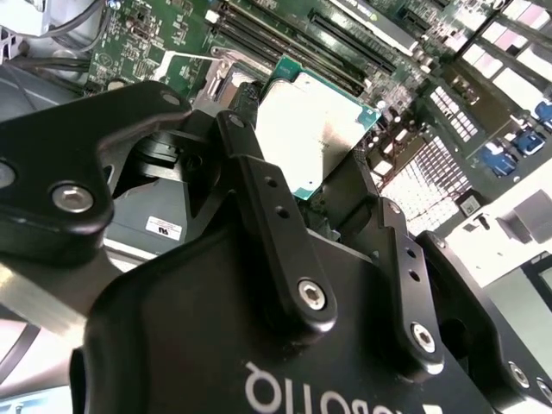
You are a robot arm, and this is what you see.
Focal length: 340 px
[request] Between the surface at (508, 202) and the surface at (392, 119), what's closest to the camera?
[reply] the surface at (508, 202)
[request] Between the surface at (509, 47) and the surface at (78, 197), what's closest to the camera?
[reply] the surface at (78, 197)
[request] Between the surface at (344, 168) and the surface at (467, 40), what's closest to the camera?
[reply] the surface at (344, 168)
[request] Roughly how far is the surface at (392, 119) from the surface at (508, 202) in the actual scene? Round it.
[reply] around 15 cm
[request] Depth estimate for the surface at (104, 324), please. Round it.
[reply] around 6 cm
